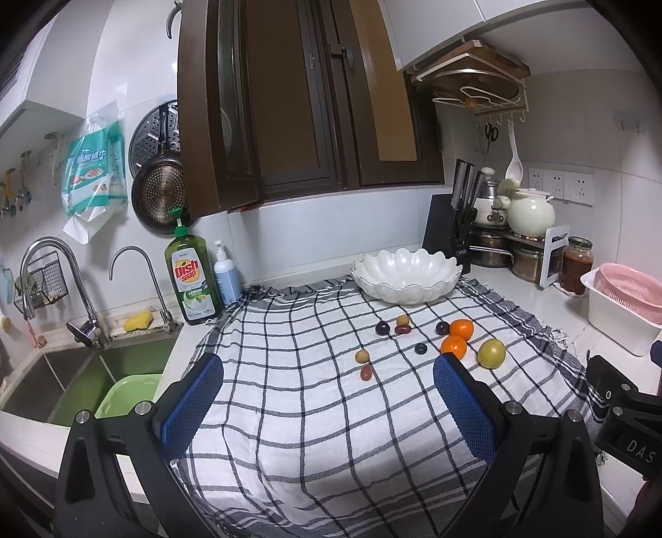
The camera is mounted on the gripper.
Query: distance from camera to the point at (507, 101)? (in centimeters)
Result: About 45.9 centimeters.
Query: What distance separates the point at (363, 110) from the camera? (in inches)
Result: Approximately 27.2 inches.
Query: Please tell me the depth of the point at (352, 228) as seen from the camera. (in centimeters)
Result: About 75.1 centimeters from the camera.
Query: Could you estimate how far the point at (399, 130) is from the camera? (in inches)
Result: Maybe 30.1 inches.
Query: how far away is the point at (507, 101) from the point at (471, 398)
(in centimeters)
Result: Close to 83.7 centimeters.
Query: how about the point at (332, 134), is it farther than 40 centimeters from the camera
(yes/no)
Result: yes
